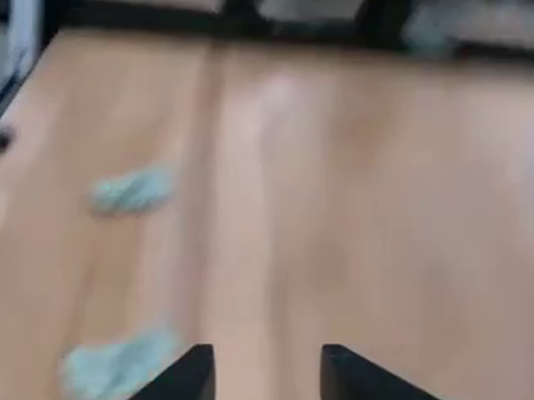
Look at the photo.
How far am I from the packets @ (118, 367), measured at the fingertips? Round it.
around 0.17 meters
